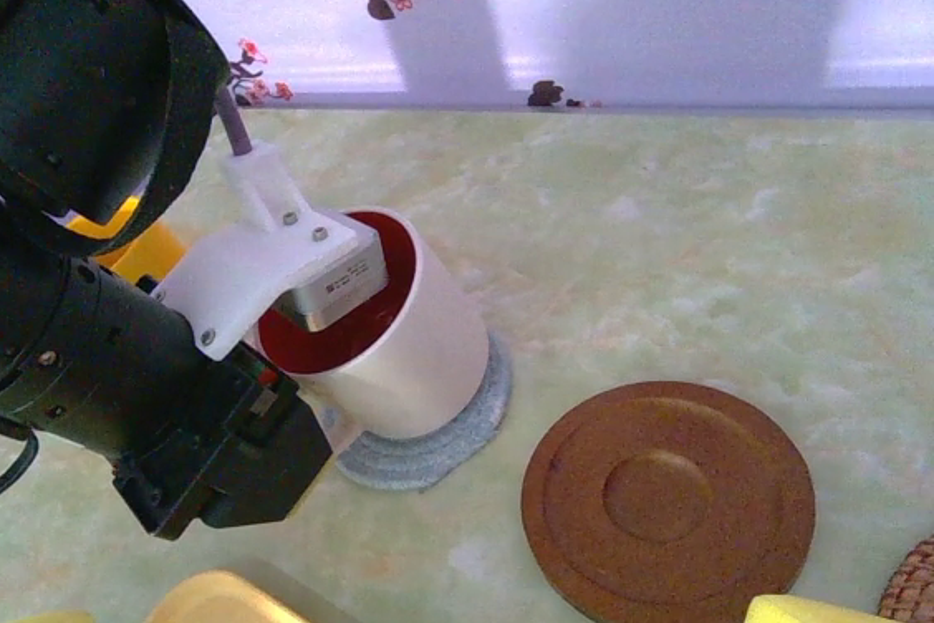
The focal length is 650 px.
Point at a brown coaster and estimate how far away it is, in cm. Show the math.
Pixel: (671, 504)
Edges: (522, 511), (813, 511)
Apparent span = 813 - 522 = 291 px
Actual span ≈ 10.7 cm
Depth = focal length · actual span / apparent span = 650 · 10.7 / 291 = 23.9 cm
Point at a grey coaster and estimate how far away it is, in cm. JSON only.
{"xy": [394, 464], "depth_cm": 31.7}
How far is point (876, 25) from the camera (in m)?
0.337
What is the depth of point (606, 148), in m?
0.405
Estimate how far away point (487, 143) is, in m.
0.456
